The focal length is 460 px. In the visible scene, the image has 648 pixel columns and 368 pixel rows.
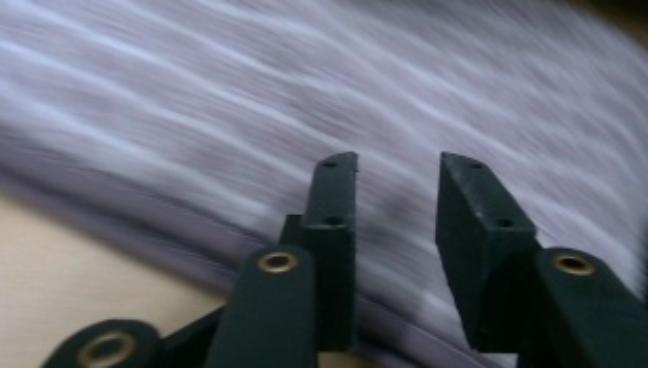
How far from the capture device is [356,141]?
5.65 inches

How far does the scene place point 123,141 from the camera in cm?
13.1

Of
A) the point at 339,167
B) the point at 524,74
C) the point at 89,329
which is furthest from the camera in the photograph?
the point at 524,74

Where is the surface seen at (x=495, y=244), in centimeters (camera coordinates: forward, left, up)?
(7.3, -2.8, -1.0)

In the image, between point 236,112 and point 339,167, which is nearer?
point 339,167

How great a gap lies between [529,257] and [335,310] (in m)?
0.033

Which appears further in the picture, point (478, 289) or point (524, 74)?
point (524, 74)

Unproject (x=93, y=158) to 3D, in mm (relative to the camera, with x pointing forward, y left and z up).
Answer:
(127, 62, 7)

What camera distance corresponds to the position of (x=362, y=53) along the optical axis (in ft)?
0.526

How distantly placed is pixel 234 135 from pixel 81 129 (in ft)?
0.137

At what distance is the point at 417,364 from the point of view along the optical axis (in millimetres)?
116

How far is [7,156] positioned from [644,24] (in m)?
0.251

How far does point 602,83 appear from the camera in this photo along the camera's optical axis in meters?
0.176

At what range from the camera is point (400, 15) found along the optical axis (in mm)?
172

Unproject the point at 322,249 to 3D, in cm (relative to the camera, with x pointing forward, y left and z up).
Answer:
(7.5, 0.0, -1.1)

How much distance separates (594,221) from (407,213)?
0.226 ft

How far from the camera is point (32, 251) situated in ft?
0.376

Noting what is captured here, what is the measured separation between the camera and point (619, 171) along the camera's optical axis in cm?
15.9

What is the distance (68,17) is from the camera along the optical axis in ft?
0.481

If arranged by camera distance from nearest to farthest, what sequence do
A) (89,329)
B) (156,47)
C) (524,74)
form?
(89,329) → (156,47) → (524,74)

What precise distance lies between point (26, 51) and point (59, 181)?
0.151ft

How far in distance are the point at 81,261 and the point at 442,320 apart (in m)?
0.090

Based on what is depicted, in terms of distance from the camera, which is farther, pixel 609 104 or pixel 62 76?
pixel 609 104
